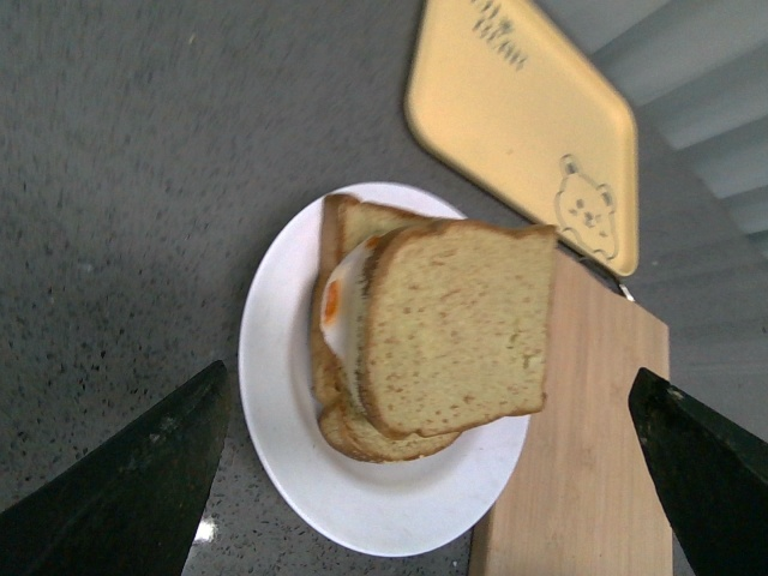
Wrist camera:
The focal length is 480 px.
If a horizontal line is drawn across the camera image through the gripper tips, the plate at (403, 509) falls below it.
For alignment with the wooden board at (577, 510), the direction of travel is right.
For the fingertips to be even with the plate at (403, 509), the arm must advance 83 millimetres.
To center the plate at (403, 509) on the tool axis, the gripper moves 2 millimetres to the right and 153 millimetres down.
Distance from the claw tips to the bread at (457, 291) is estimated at 137 millimetres.
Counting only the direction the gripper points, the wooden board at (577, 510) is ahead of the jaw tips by 146 millimetres.
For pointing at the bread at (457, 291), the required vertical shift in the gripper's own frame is down.
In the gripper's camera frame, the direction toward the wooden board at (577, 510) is down.
